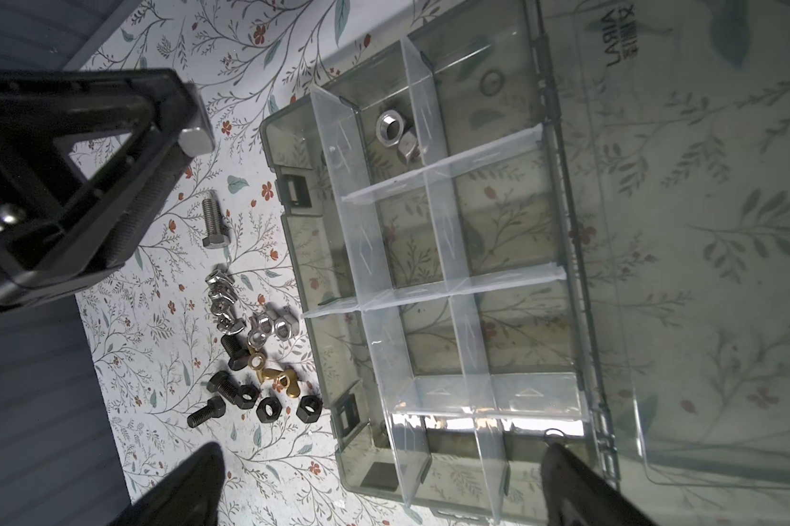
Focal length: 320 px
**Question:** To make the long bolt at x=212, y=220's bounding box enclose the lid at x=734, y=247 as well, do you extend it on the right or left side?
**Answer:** right

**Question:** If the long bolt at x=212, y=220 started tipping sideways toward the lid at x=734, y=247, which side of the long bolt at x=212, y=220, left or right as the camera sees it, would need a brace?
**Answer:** right

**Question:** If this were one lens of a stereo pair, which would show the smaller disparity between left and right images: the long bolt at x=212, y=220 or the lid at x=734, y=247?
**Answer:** the long bolt

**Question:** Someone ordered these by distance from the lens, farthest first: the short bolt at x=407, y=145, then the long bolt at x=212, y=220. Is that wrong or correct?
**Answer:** wrong

